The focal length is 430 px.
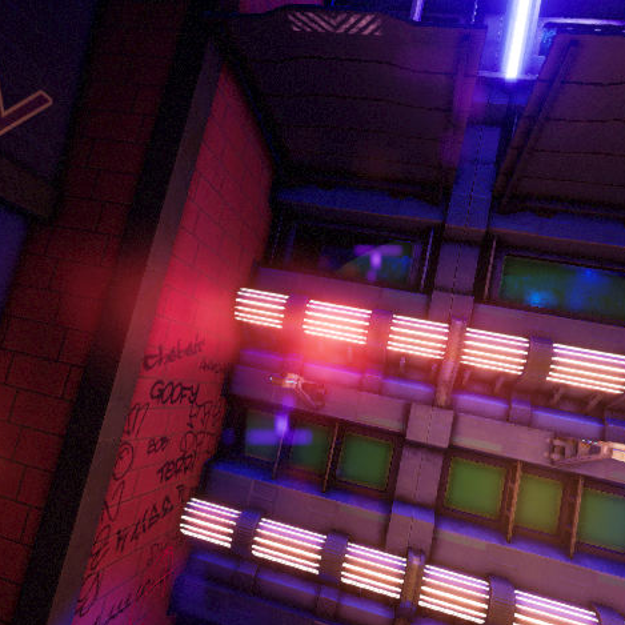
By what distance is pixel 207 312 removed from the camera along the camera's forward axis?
27.7 feet

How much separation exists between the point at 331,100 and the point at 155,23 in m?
3.07

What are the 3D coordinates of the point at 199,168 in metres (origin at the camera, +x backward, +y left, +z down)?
(-7.38, 1.87, -2.39)

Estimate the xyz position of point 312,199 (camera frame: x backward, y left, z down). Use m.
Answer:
(-10.31, -0.03, -2.68)

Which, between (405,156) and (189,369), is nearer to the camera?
(189,369)

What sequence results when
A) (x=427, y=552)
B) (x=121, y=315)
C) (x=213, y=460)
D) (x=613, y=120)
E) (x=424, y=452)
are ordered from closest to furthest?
(x=121, y=315) < (x=613, y=120) < (x=427, y=552) < (x=424, y=452) < (x=213, y=460)

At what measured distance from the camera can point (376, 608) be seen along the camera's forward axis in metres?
8.52

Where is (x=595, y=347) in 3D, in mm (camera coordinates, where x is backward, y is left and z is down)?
(-8311, -5741, 712)

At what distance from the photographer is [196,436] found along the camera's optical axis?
29.2 feet

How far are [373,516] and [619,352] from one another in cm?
597

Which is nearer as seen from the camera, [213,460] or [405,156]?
[405,156]

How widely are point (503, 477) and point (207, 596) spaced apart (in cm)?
681

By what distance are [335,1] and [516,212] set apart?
24.9 feet

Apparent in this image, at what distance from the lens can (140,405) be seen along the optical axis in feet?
22.6

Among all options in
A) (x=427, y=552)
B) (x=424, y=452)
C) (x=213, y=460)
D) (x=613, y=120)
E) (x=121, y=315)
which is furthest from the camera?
(x=213, y=460)

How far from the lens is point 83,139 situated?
7.14 meters

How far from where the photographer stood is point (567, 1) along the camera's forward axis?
10.1 metres

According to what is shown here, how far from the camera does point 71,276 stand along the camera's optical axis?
21.9 feet

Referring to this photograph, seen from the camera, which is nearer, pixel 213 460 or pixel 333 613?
pixel 333 613

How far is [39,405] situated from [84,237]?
8.40 feet

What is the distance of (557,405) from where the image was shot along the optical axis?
8639mm

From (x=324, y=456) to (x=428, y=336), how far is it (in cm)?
371

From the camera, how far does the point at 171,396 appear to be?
7705mm
